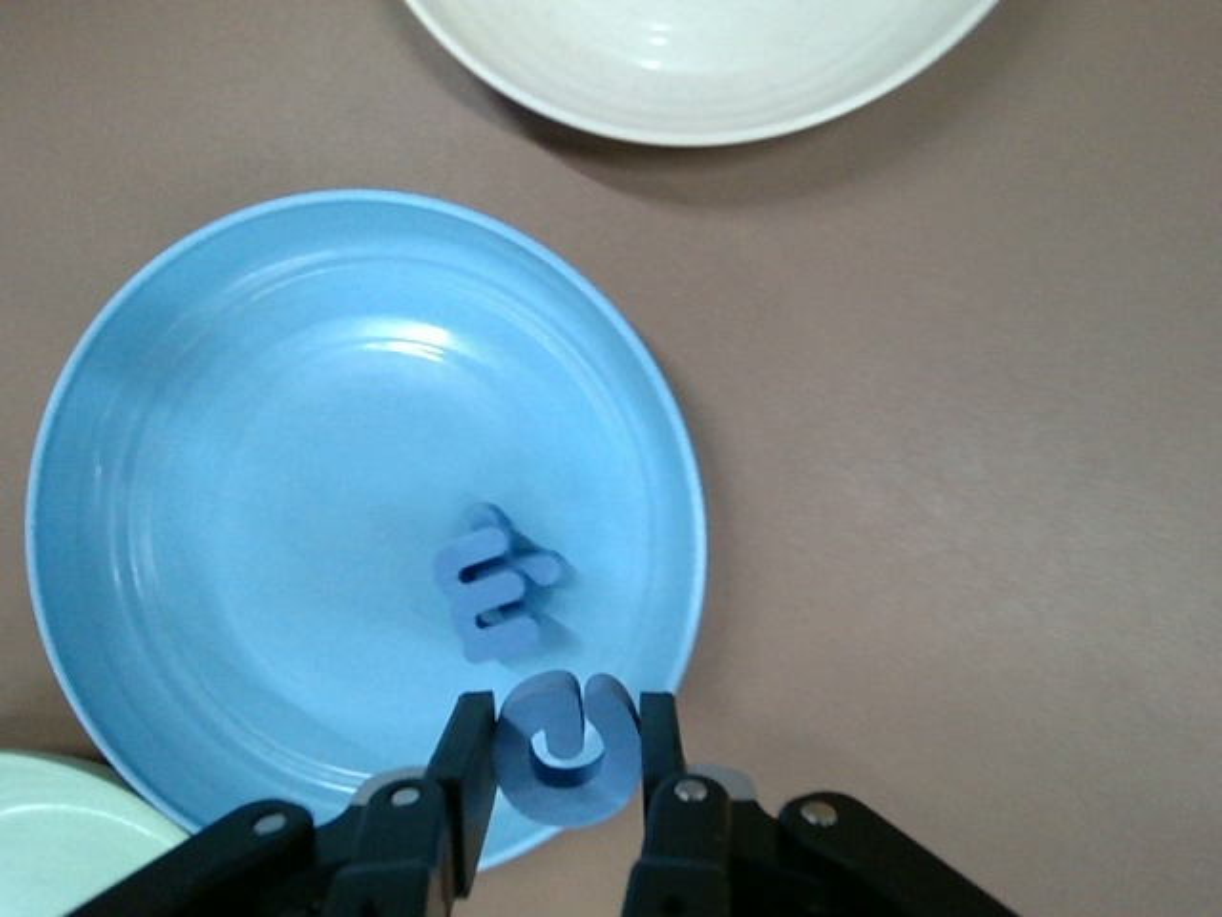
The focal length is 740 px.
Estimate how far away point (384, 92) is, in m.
0.24
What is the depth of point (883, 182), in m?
0.23
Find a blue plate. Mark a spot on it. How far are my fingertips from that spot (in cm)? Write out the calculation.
Where the fingertips would meet: at (566, 730), depth ≈ 16.4 cm
Blue plate: at (346, 367), depth ≈ 24.4 cm
Ahead = object depth − fingertip depth = 24.4 − 16.4 = 8.0 cm
Right of the fingertips ≈ -7.8 cm
Down from the fingertips ≈ -9.1 cm
Distance = √(ahead² + right² + down²) = √(8.0² + (-7.8)² + (-9.1)²) = 14.4 cm
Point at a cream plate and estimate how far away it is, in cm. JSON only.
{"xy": [646, 71], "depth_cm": 23.4}
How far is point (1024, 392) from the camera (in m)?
0.23
